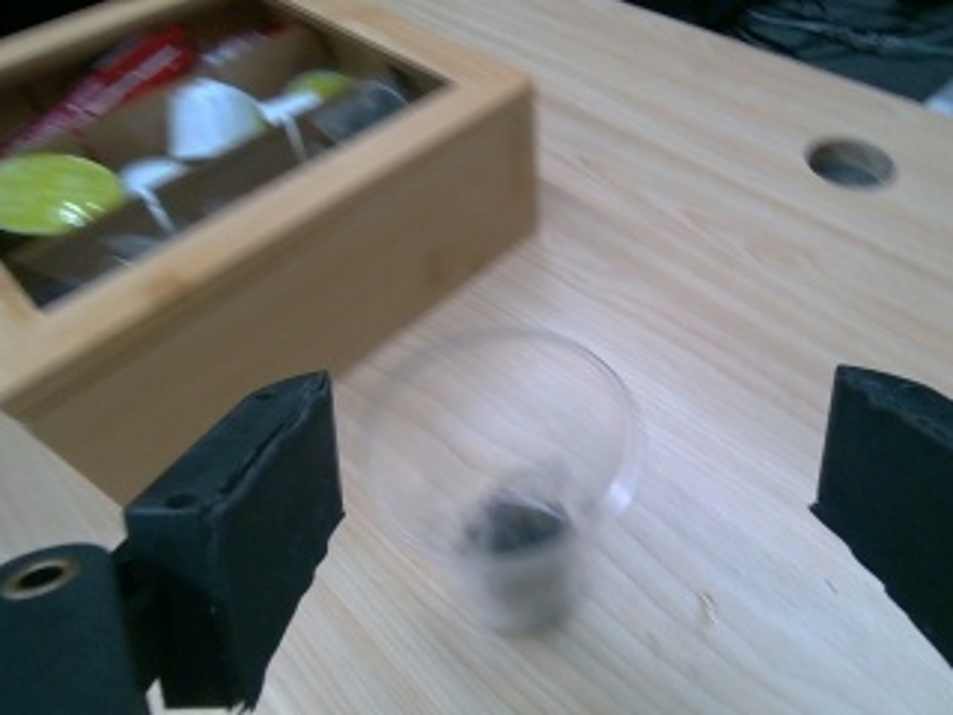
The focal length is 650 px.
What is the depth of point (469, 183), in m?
0.287
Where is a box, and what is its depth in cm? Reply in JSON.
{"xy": [287, 275], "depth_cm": 23.9}
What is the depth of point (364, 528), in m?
0.249
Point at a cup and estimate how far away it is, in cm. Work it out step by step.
Location: (212, 111)
Edges: (168, 119), (263, 119)
Apparent size = 263 - 168 = 95 px
True size ~ 4.3 cm
Depth = focal length * true size / apparent size = 650 * 4.3 / 95 = 29.4 cm
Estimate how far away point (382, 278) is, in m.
0.278
